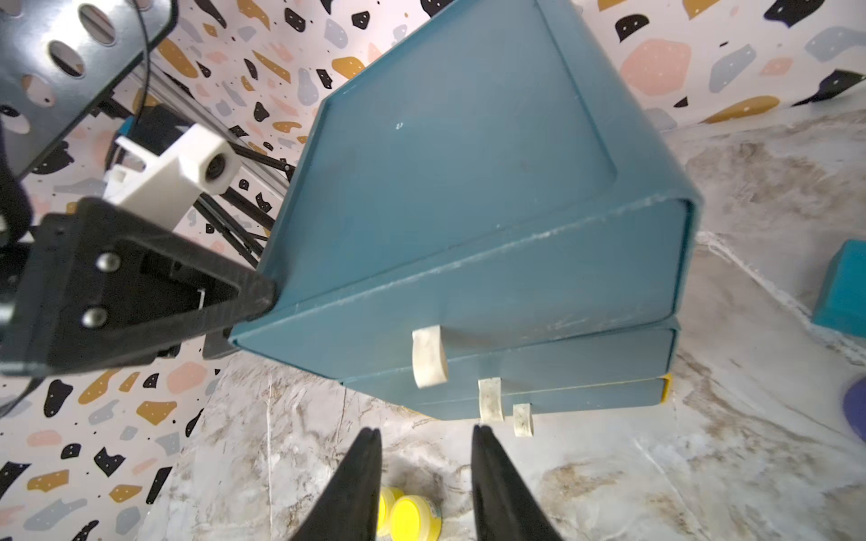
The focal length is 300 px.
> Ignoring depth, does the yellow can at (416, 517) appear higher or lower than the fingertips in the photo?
lower
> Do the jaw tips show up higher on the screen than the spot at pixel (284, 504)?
yes
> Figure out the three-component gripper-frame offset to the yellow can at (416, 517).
left by 9 millimetres; down by 191 millimetres; forward by 74 millimetres
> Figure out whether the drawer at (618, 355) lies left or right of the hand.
right
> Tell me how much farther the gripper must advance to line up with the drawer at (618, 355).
about 52 millimetres
